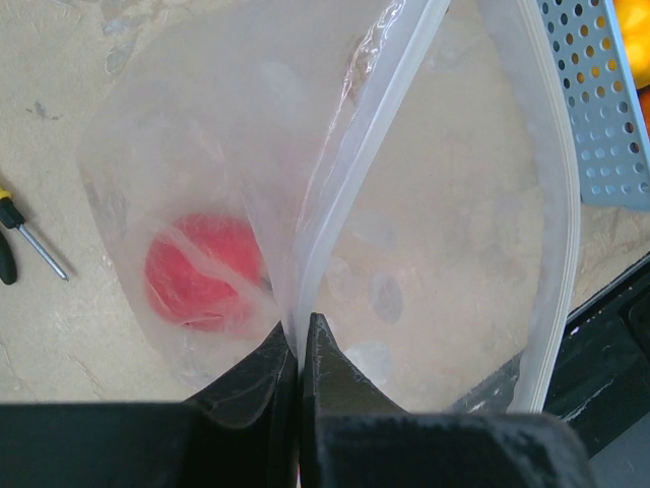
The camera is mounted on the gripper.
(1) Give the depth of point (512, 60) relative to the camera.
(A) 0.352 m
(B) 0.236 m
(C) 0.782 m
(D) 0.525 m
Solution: (A)
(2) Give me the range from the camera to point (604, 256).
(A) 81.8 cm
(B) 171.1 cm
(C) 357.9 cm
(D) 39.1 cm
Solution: (D)
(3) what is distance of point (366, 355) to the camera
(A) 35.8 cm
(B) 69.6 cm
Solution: (A)
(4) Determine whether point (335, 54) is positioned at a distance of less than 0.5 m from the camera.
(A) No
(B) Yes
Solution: (B)
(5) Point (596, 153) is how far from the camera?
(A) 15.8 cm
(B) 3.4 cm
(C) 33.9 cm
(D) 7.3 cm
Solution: (C)
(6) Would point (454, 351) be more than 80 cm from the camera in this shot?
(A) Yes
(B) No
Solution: (B)
